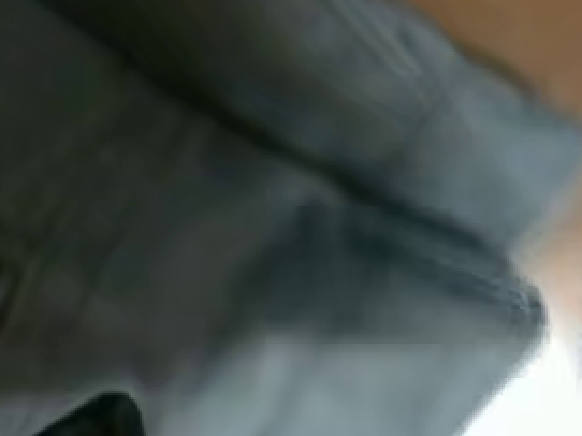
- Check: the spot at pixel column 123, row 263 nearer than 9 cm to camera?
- No
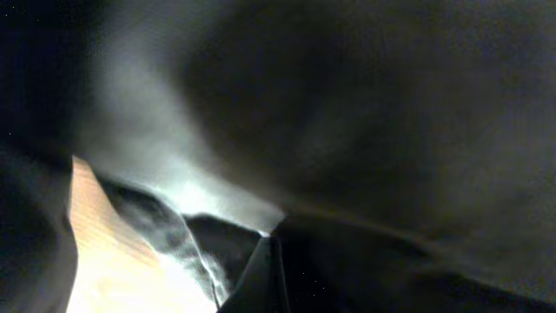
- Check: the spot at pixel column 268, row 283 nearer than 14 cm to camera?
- Yes
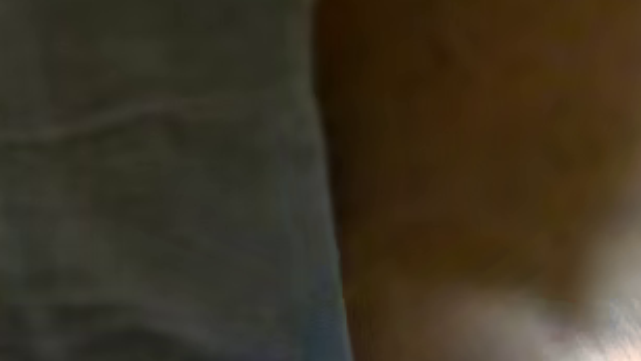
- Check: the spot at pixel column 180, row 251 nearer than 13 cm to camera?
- Yes
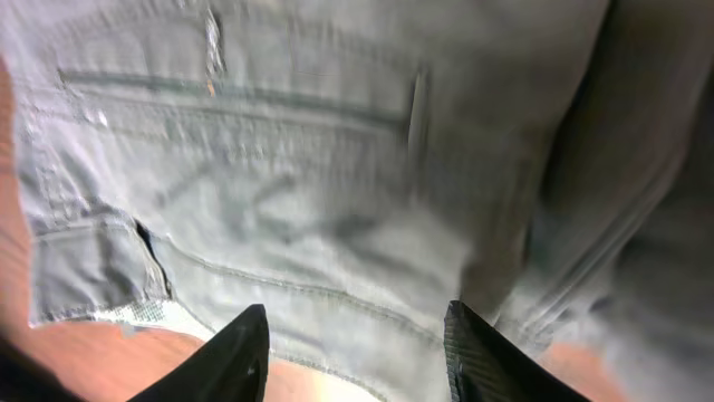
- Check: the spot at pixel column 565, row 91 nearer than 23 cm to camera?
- Yes
